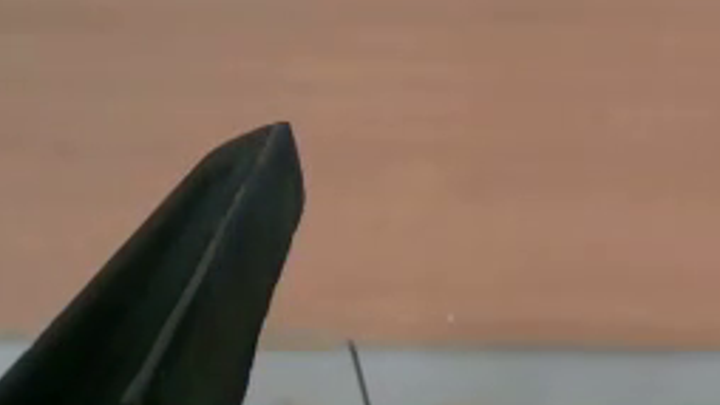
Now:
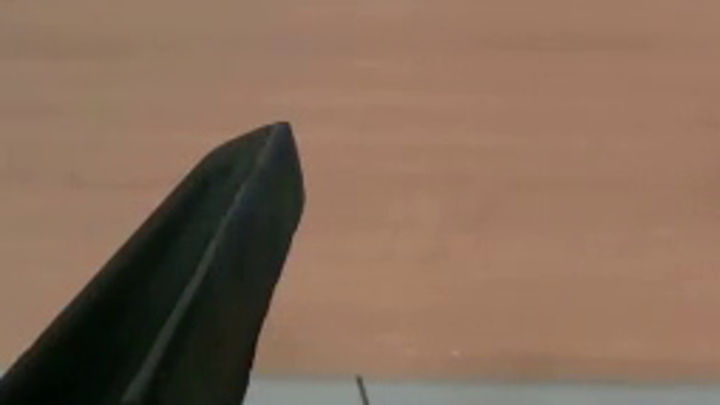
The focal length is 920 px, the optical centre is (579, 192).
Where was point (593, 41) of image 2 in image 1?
[593, 14]
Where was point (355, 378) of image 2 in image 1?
[348, 345]
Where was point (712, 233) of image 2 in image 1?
[715, 201]
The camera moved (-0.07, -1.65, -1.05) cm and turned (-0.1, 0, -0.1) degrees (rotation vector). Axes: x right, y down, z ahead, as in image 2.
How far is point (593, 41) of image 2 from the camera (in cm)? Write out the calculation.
In image 1: (593, 14)
Lens distortion: small
With the camera's turn undone = (593, 14) rotated by (0.1, 0, 0.1) degrees = (593, 12)
Shift in y = 12 − 41 = -29 px
Pixels from centre = 12 − 192 = -180 px
Depth = (focal length × move down − pixels from centre × move ahead) ÷ shift = (920 × (-1.65) − (-180) × (-1.05)) ÷ (-29) = (-1518 − 189) ÷ (-29) = -1707 ÷ (-29) = 58.9 cm
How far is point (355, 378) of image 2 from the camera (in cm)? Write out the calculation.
In image 1: (348, 345)
Lens distortion: small
With the camera's turn undone = (348, 345) rotated by (0.1, 0, 0.1) degrees = (348, 343)
Shift in y = 343 − 378 = -35 px
Pixels from centre = 343 − 192 = 151 px
Depth = (focal length × move down − pixels from centre × move ahead) ÷ shift = (920 × (-1.65) − 151 × (-1.05)) ÷ (-35) = (-1518 − (-158.55)) ÷ (-35) = -1359.45 ÷ (-35) = 38.8 cm
